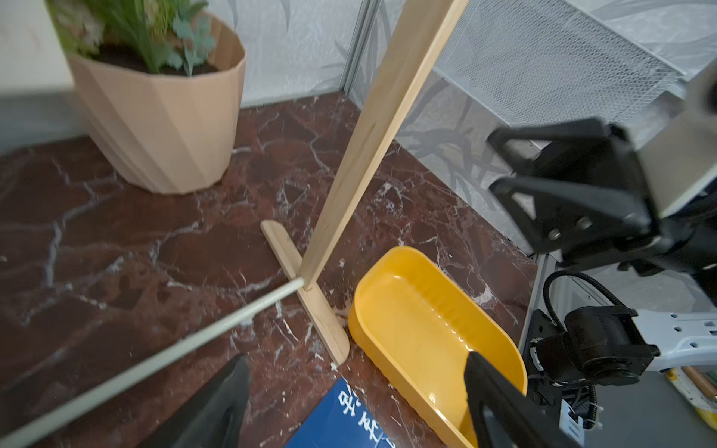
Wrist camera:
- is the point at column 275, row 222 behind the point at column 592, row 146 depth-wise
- Yep.
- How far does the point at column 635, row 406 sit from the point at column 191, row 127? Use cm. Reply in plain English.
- About 83.9 cm, straight-line.
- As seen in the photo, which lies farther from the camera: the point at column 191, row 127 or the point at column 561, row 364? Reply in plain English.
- I think the point at column 561, row 364.
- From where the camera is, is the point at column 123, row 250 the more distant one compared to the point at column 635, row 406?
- Nope.
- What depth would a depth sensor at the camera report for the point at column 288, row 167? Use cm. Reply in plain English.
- The camera is 49.7 cm from the point at column 288, row 167.
